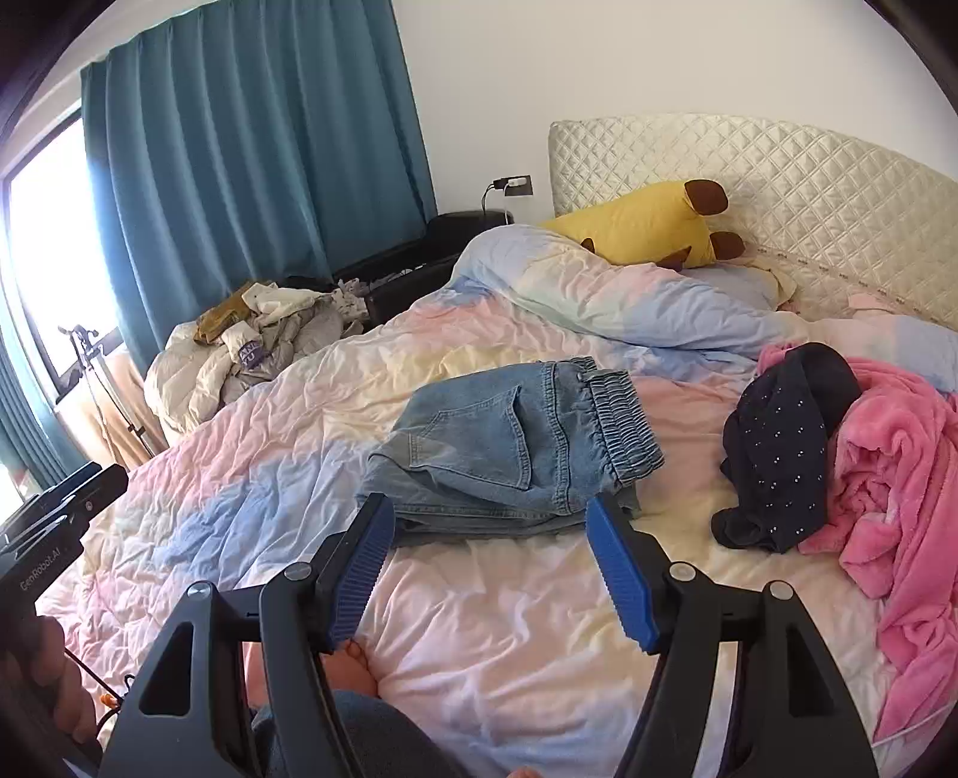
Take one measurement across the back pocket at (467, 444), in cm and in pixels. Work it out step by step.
Physical size ≈ 13.8 cm
Opposite edges: (410, 453), (524, 437)
Size in pixels = √((524 - 410)² + (453 - 437)²) = 115 px
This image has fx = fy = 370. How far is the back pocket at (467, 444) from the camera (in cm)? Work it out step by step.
Distance = focal length · physical size / size in pixels = 370 · 13.8 / 115 = 44.4 cm
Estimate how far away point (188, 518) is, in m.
0.464
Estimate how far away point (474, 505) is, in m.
0.374
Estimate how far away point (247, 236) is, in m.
1.279
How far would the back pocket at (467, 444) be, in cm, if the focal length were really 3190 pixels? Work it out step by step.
Distance = focal length · physical size / size in pixels = 3190 · 13.8 / 115 = 382.8 cm
